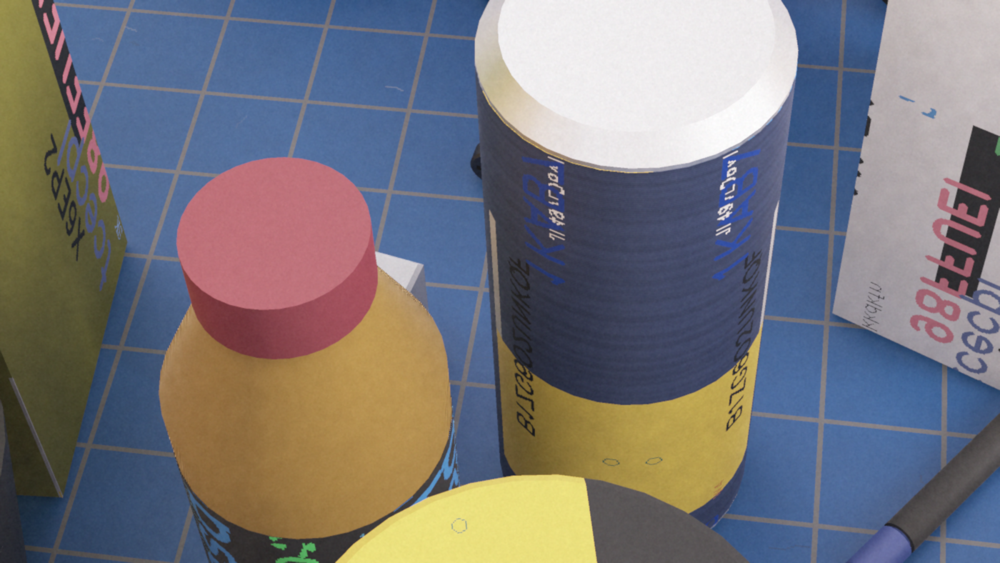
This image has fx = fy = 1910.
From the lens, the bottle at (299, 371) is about 30 cm away.
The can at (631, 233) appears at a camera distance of 31 cm.
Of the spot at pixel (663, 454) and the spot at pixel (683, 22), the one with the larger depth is the spot at pixel (663, 454).
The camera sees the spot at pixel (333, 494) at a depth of 31 cm.
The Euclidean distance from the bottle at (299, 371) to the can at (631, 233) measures 6 cm.
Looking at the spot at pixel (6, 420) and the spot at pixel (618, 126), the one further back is the spot at pixel (6, 420).
